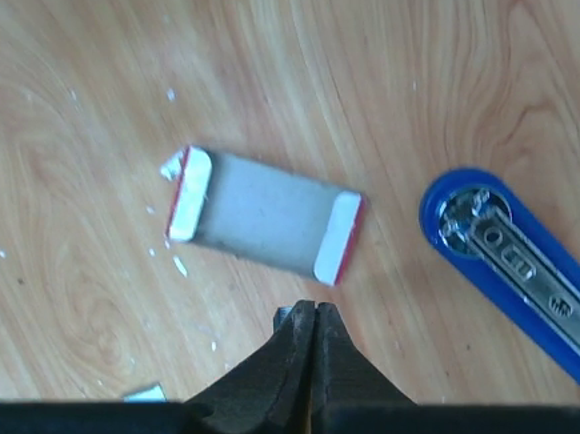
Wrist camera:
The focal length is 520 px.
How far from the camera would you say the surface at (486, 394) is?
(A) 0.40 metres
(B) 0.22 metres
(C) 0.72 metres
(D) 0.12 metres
(B)
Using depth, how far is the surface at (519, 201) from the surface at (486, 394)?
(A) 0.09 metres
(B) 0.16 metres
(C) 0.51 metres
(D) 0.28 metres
(A)
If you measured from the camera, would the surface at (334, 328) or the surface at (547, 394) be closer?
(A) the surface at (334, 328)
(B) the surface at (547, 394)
(A)
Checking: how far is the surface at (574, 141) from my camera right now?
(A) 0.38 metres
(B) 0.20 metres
(B)
